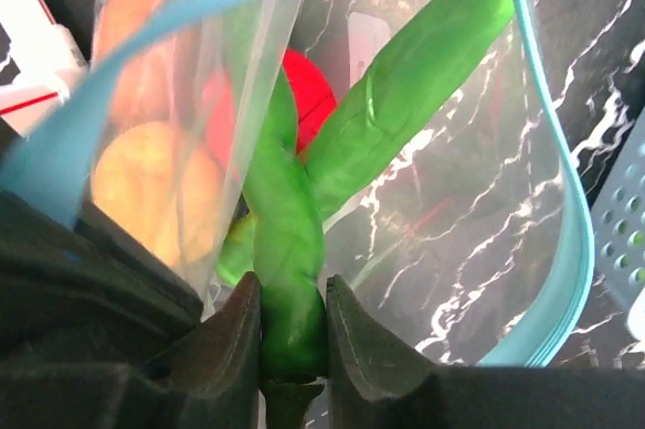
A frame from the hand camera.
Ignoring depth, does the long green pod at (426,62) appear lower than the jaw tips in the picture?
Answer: no
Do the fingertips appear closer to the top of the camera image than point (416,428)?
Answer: yes
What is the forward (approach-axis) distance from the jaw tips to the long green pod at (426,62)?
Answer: approximately 39 millimetres
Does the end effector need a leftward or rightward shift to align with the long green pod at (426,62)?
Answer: right
